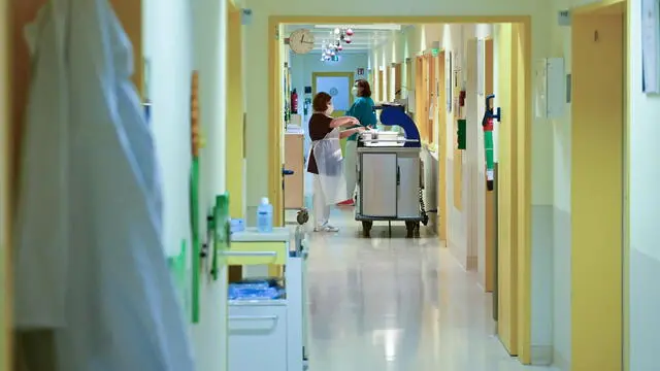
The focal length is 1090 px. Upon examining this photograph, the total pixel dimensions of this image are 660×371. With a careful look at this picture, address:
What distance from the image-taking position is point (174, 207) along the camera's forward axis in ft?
10.8

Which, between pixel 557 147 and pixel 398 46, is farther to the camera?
pixel 398 46

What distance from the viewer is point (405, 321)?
846 centimetres

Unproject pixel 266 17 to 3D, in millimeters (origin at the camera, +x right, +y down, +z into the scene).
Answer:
(-404, -1075, 6949)

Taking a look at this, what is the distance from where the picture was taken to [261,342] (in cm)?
557

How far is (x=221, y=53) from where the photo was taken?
480 centimetres

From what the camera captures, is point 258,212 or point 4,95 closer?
point 4,95

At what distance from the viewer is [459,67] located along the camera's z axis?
11.3 m

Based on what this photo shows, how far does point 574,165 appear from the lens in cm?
644

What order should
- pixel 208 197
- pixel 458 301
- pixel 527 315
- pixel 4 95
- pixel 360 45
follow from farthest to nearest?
1. pixel 360 45
2. pixel 458 301
3. pixel 527 315
4. pixel 208 197
5. pixel 4 95

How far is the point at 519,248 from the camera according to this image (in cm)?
708

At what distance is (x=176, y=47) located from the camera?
11.2 feet

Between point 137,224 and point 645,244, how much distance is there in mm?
3444

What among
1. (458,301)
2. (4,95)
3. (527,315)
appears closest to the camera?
(4,95)

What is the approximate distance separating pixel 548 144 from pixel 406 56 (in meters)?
10.8

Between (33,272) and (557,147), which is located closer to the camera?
(33,272)

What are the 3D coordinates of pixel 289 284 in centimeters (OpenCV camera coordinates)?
(-21, 52, 564)

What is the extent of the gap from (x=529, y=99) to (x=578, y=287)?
1.24 meters

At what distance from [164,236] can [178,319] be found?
635 mm

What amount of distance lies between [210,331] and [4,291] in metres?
2.50

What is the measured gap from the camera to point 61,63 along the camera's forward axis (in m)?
2.04

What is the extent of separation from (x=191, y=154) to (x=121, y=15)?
1221 millimetres

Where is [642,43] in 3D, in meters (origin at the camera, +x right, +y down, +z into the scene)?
(1.42, -0.64, 4.96)
